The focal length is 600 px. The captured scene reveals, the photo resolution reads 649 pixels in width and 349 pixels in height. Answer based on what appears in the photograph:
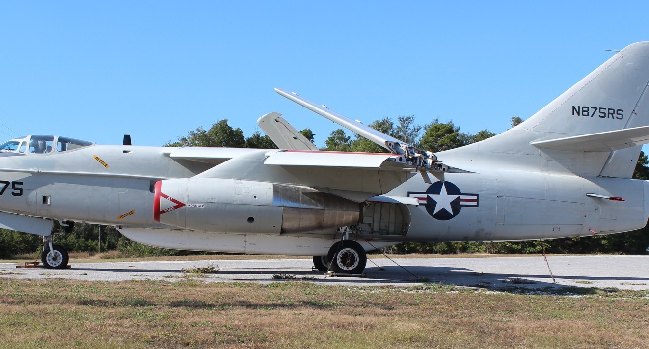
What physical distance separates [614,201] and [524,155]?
2.65 m

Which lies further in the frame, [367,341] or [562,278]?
[562,278]

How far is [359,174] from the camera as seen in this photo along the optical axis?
14.9m

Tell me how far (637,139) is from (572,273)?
5780mm

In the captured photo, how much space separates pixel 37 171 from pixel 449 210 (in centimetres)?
1093

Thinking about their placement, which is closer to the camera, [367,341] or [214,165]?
[367,341]

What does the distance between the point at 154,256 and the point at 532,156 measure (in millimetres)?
19565

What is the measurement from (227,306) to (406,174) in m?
7.20

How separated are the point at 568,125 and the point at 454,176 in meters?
3.63

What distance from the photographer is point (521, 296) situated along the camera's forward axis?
11443 mm

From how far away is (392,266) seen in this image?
20341 millimetres

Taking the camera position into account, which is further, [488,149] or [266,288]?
[488,149]

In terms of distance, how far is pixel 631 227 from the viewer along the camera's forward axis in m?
17.0

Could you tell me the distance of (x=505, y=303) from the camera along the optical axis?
10014mm

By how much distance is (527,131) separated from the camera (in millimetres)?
17166

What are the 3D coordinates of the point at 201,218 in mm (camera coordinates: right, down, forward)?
(-2875, 1030, 13919)

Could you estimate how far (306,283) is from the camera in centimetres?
1308

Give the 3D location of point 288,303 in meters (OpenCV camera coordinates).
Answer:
(-0.55, 1.98, 9.18)

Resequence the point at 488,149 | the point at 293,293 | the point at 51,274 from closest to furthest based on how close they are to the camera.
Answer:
the point at 293,293
the point at 51,274
the point at 488,149

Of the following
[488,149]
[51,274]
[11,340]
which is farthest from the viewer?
[488,149]

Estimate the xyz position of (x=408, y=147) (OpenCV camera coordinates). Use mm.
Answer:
(1772, -566, 12868)

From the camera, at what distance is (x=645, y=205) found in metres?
17.0

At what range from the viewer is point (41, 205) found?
15.6 metres
